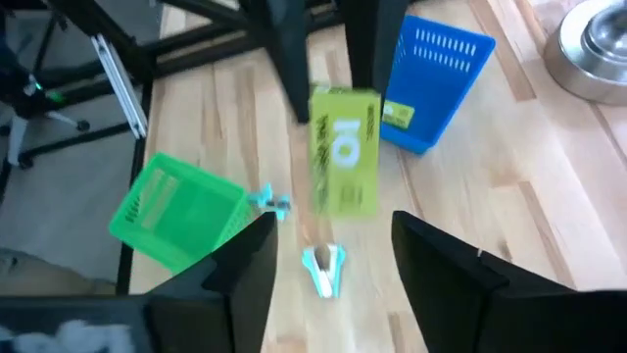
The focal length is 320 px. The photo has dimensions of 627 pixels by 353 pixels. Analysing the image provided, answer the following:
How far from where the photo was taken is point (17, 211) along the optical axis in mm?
1732

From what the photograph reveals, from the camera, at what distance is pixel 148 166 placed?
40.5cm

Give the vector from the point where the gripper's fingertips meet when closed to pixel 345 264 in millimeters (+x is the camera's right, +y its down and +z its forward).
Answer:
(26, 80, 246)

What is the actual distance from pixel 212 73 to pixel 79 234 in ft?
4.881

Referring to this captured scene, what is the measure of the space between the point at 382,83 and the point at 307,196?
278mm

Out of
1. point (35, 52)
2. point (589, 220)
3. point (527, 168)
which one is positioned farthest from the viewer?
point (35, 52)

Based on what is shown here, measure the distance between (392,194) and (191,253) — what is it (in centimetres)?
26.1

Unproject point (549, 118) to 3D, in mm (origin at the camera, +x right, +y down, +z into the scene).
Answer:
(269, -65, 358)

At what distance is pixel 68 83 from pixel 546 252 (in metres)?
0.783

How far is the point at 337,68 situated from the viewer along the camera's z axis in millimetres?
464

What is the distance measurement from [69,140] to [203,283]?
2234 millimetres

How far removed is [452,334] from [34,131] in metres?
2.573

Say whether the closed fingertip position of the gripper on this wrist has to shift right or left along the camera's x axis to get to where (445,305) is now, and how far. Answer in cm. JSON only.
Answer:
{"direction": "right", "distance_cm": 2.3}

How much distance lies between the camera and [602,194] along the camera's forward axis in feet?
1.037

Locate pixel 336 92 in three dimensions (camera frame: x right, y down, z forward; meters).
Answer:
(0.009, -0.032, 0.122)

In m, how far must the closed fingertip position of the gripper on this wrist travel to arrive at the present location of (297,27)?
0.074

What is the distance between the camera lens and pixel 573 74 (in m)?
0.347

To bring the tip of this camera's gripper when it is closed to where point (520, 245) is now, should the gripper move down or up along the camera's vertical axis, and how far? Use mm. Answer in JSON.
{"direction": "down", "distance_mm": 52}

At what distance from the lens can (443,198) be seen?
0.355 m

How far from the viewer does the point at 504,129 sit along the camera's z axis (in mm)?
366

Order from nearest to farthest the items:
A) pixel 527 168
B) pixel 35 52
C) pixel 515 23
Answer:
pixel 527 168 < pixel 515 23 < pixel 35 52

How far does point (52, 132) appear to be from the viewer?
6.206ft

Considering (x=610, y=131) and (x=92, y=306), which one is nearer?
(x=92, y=306)

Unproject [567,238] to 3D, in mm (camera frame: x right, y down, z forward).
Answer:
(251, 62, 309)

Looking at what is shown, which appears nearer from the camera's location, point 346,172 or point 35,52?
point 346,172

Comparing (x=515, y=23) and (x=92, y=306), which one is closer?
(x=92, y=306)

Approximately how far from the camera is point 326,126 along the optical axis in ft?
0.400
